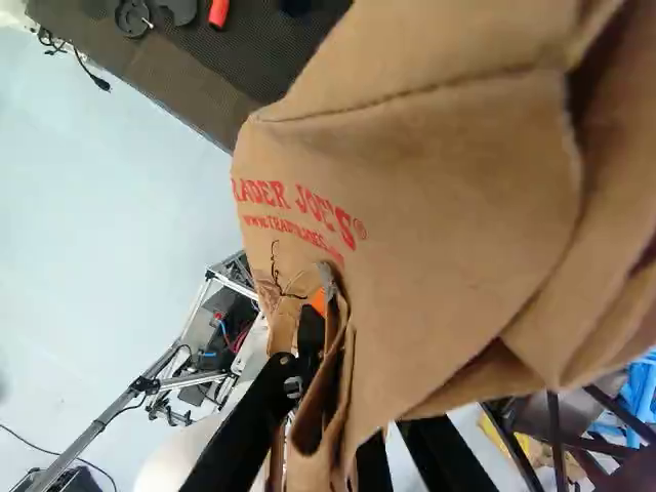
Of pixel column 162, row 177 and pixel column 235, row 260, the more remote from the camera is pixel column 162, row 177.
